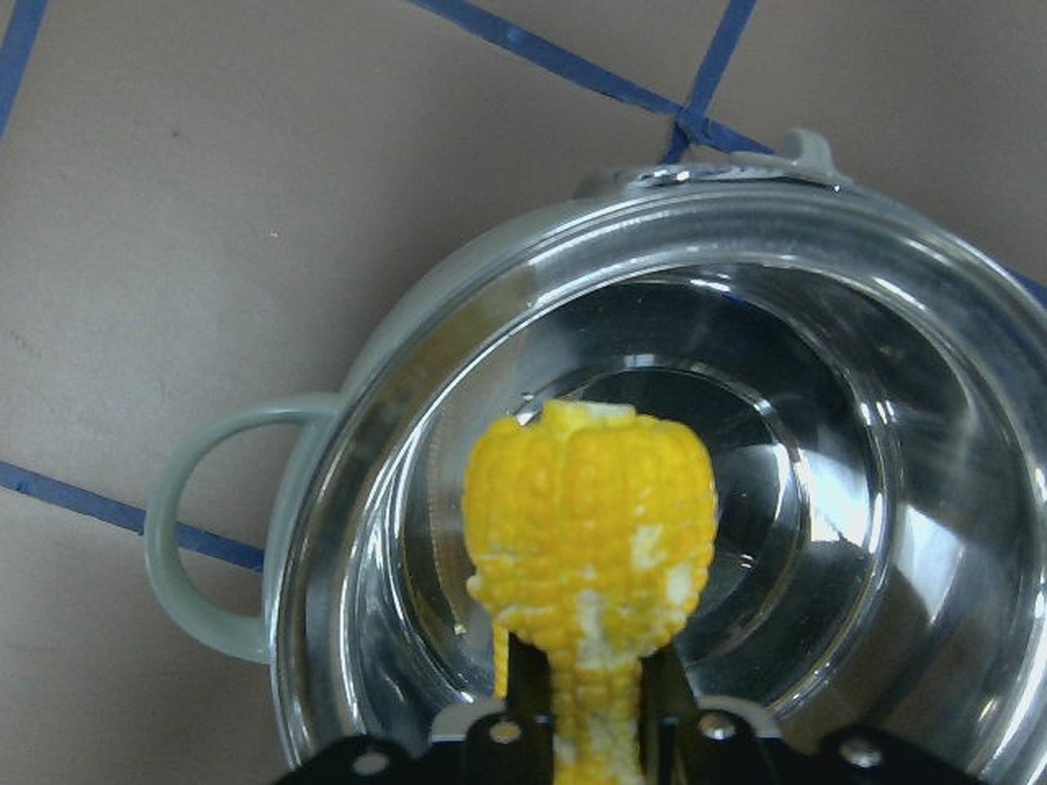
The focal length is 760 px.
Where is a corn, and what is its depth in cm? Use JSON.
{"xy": [591, 499], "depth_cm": 14.5}
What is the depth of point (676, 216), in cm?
18.4
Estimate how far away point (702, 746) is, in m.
0.114
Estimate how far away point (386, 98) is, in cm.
29.5
